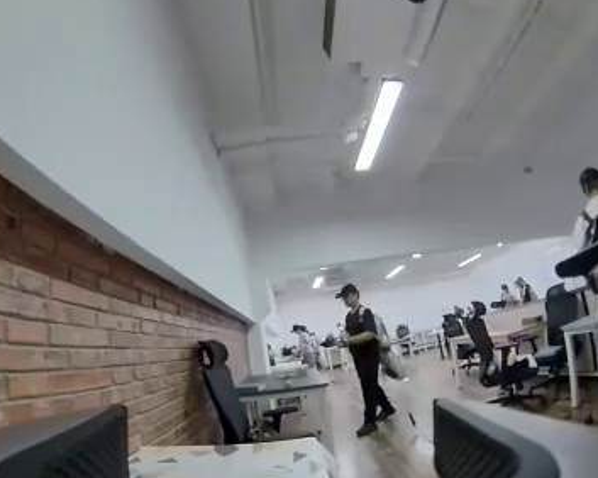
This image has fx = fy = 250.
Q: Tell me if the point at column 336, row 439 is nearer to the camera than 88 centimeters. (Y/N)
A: N
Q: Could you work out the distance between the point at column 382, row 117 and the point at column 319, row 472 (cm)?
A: Approximately 239.4 centimeters
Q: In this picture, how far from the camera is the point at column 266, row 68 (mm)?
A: Approximately 1904 millimeters
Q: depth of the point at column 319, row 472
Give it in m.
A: Approximately 0.427 meters
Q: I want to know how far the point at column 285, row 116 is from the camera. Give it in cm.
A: Approximately 238.2 centimeters
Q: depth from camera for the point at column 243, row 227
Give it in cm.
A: Approximately 336.1 centimeters
